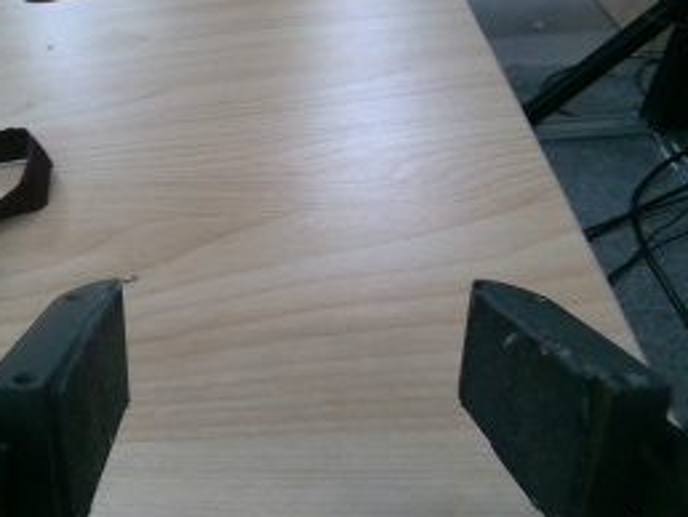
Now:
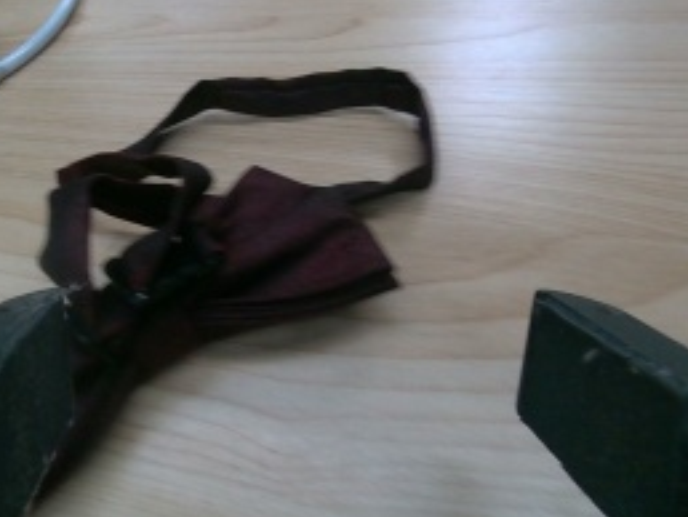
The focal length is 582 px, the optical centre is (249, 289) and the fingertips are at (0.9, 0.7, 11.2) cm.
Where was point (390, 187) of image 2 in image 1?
out of view
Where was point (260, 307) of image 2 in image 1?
out of view
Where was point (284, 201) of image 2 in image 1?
out of view
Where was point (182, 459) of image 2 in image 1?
out of view
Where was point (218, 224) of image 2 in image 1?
out of view
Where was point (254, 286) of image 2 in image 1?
out of view
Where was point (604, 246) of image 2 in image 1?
[155, 228]
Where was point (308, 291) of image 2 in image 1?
out of view
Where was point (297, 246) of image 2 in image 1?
out of view
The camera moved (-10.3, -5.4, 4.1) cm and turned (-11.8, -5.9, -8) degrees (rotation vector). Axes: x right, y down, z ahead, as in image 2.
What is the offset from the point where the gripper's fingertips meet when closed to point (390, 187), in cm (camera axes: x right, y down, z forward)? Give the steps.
Same point in image 1: out of view, so can't triangulate
Estimated depth ≈ 17.2 cm
Right of the camera = (x - centre x) × depth / focal length = (390 - 249) × 17.2 / 582 = 4.2 cm
Down from the camera = (y - centre y) × depth / focal length = (187 - 289) × 17.2 / 582 = -3.0 cm
Offset = (right, down, depth) - fingertips = (4.2, -3.0, 17.2) - (0.9, 0.7, 11.2) = (3.3, -3.7, 6.0) cm
Between the fingers? no
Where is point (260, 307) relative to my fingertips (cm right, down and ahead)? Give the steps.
Same point in image 1: out of view, so can't triangulate
Estimated depth ≈ 14.5 cm
Right of the camera = (x - centre x) × depth / focal length = (260 - 249) × 14.5 / 582 = 0.3 cm
Down from the camera = (y - centre y) × depth / focal length = (307 - 289) × 14.5 / 582 = 0.4 cm
Offset = (right, down, depth) - fingertips = (0.3, 0.4, 14.5) - (0.9, 0.7, 11.2) = (-0.6, -0.3, 3.3) cm
Between the fingers? no
